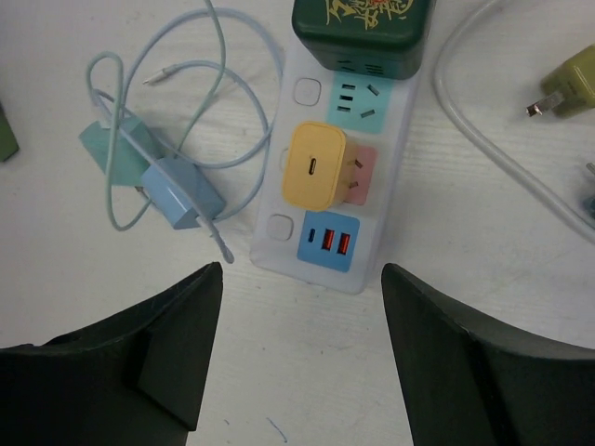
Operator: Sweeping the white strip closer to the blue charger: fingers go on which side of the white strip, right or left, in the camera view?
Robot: right
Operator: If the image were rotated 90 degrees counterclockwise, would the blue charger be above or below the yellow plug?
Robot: below
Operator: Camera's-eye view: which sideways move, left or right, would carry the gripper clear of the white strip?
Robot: left
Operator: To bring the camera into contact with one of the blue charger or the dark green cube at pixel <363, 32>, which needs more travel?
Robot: the blue charger
